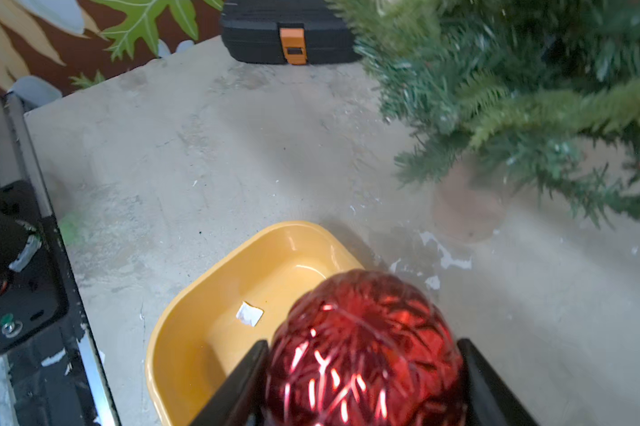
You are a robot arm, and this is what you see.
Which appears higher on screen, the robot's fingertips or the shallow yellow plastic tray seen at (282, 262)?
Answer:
The shallow yellow plastic tray seen at (282, 262) is higher in the shot.
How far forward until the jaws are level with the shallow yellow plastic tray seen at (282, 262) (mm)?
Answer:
Approx. 183 mm.
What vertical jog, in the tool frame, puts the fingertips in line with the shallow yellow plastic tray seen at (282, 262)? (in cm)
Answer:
The gripper's vertical error to the shallow yellow plastic tray seen at (282, 262), expressed in its own frame, is 11.7 cm down.
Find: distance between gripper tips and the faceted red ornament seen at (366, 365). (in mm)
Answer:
approx 26 mm
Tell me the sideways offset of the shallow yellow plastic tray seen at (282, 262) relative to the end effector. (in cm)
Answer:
Roughly 8.2 cm to the left for the shallow yellow plastic tray seen at (282, 262).
